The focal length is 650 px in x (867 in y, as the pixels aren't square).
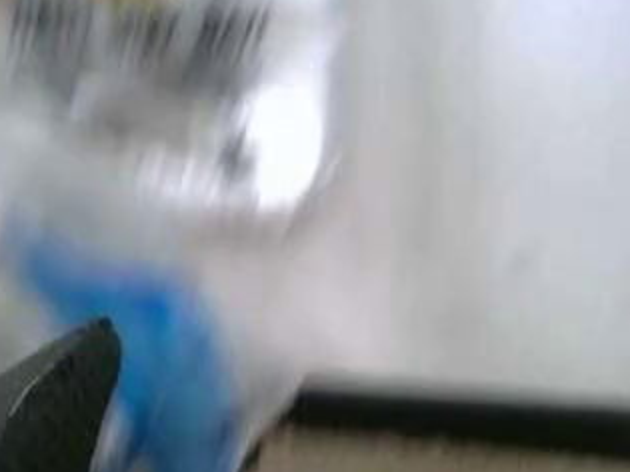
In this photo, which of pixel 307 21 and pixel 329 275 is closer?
pixel 307 21

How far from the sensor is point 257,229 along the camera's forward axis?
0.501m

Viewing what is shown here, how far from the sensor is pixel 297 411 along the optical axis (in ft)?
2.074

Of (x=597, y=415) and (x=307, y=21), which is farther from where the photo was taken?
(x=597, y=415)

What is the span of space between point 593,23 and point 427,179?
0.155 metres

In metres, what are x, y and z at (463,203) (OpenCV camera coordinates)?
(0.127, -0.020, 0.561)

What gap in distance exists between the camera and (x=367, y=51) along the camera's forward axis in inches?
20.96

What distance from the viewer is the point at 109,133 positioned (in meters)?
0.524

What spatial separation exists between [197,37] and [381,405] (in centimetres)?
30.4

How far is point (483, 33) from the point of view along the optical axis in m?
0.523

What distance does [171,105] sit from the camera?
1.660ft

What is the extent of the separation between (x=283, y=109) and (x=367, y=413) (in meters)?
0.256

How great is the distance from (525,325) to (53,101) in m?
0.427

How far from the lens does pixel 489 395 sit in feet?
1.997

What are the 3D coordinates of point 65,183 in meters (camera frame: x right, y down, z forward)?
(-0.207, -0.032, 0.543)

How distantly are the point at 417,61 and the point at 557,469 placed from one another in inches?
12.95

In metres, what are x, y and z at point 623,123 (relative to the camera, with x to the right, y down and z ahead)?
(0.251, -0.068, 0.534)

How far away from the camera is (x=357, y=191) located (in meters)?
0.563

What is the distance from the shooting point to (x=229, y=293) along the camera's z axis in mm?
598

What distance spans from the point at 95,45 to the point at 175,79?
65 millimetres

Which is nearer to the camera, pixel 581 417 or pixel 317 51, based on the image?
pixel 317 51
